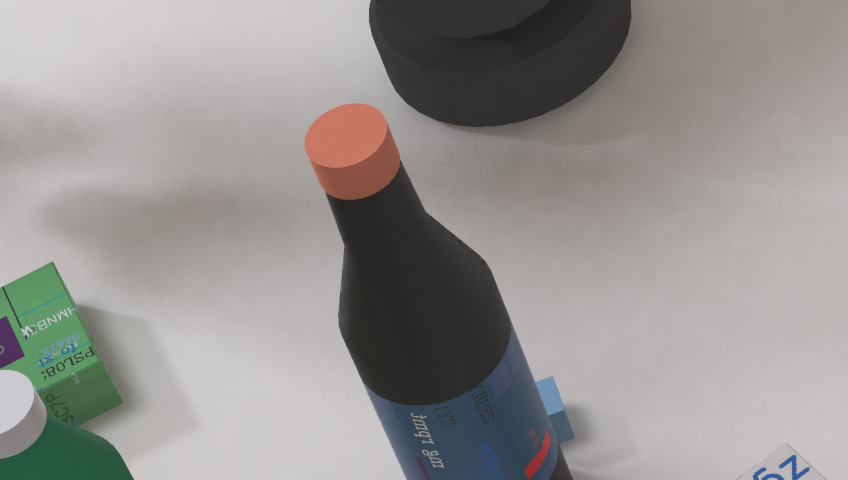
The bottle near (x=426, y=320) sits 1.20 meters from the camera.
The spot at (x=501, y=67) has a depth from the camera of 1.45 meters.
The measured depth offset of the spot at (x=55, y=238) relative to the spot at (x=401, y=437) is 0.25 meters.
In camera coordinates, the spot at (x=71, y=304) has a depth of 1.43 meters.
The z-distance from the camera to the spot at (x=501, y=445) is 1.25 meters.
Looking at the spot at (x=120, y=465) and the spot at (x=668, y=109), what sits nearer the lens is the spot at (x=120, y=465).
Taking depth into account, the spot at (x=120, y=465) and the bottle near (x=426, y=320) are 0.13 meters apart.
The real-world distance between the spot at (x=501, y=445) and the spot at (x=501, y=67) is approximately 0.25 meters.
